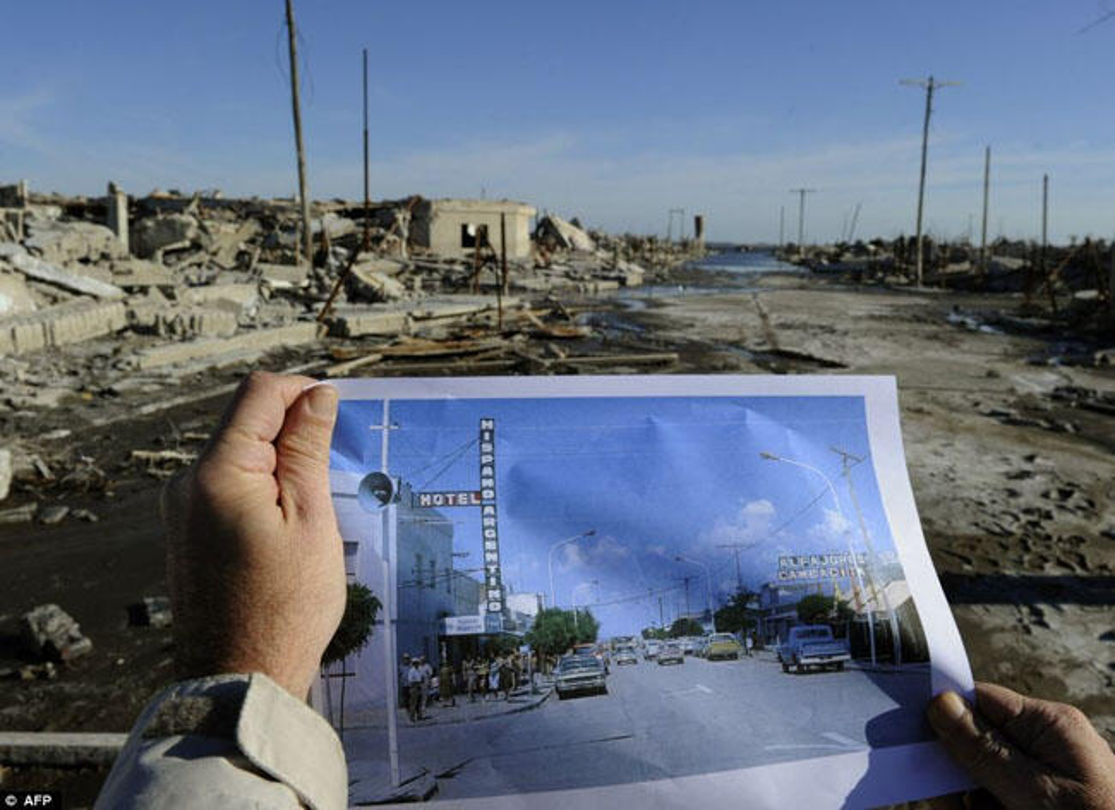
please estimate depth for point (608, 558)
Reply in plain English.
Answer: The range from the camera to point (608, 558) is 18.7 inches.
Any idea how far the photo of street scene at pixel (616, 592) is from point (477, 690)? Reply in plain English.
Answer: As the crow flies, the photo of street scene at pixel (616, 592) to point (477, 690) is 3.3 inches.
Range to point (530, 416)? Reply in plain English.
Answer: The estimated depth of point (530, 416) from the camera is 19.4 inches.
